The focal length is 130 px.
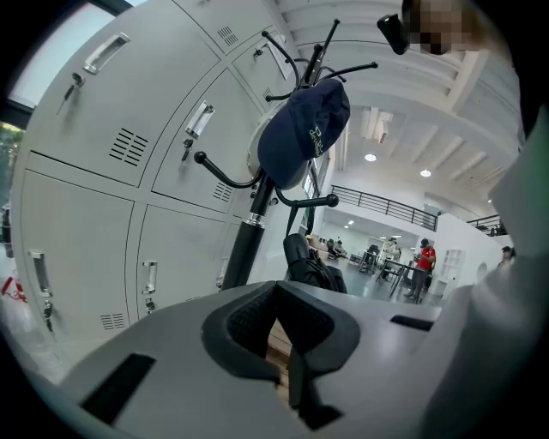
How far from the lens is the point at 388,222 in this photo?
15.054ft

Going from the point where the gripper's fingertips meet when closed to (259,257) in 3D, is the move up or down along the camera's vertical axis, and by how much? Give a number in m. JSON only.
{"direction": "down", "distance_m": 0.170}

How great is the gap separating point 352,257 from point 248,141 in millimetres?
5685

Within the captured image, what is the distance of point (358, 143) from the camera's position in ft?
13.611

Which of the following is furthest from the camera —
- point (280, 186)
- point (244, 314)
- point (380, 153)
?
point (380, 153)

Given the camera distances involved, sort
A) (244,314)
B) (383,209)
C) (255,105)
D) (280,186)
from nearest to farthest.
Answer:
(244,314) < (280,186) < (255,105) < (383,209)

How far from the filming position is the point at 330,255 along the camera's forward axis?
4.682m

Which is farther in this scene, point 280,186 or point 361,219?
point 361,219

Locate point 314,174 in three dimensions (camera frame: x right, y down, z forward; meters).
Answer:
(1.209, -1.376, 3.736)

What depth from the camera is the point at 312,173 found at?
362.6 cm

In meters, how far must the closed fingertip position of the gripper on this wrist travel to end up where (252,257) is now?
0.148

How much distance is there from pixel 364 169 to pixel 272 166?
643.9 cm

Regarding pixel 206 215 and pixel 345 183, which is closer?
pixel 206 215

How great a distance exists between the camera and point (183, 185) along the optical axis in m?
0.287

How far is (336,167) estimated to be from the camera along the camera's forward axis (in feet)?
17.559

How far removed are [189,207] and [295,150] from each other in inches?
12.04

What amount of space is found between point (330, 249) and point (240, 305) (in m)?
5.392

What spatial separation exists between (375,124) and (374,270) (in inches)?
201.21

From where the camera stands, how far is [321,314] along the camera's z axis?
0.203ft

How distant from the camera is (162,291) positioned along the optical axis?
283 mm

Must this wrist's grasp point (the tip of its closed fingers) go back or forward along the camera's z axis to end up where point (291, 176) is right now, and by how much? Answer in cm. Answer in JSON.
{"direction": "forward", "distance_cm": 12.5}

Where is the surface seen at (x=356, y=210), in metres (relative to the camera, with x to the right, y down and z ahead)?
(3.563, -0.393, 5.099)

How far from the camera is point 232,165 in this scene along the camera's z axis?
15.97 inches

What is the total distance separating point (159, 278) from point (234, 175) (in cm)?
39.8

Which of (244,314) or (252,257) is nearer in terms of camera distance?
(244,314)

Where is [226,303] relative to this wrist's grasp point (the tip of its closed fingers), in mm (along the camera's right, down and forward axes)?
(-38, -1, -39)

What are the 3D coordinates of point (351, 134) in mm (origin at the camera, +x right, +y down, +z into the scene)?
(2891, -3233, 3953)
